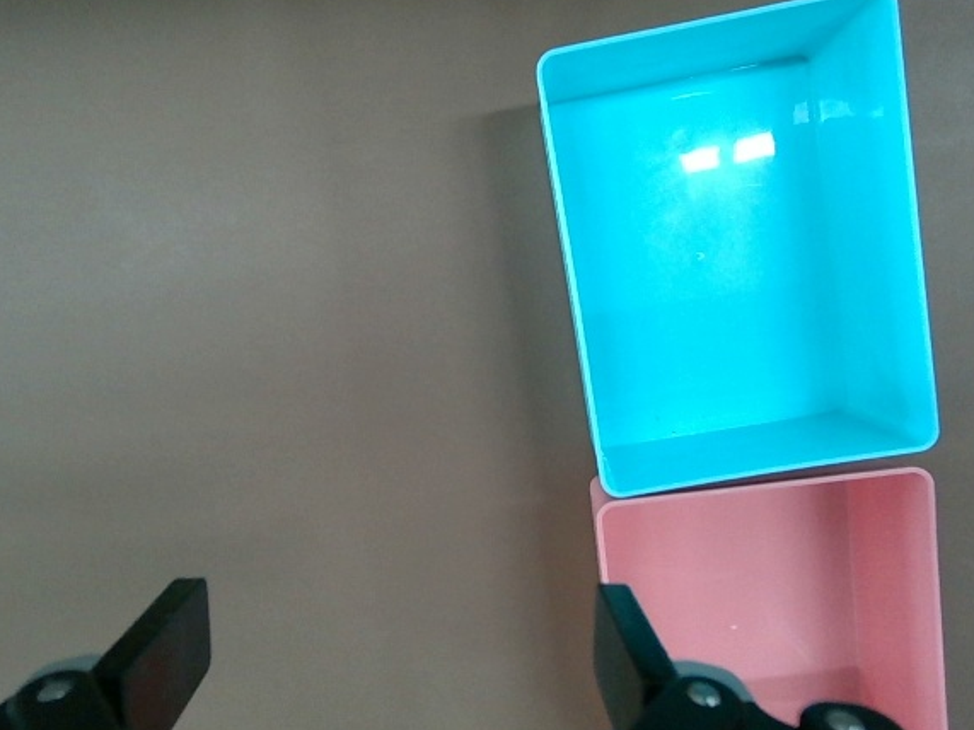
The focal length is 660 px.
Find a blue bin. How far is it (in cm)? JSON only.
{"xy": [729, 150], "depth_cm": 55.0}
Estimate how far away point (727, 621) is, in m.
0.587
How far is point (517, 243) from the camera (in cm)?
56.8
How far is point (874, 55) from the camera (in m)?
0.459
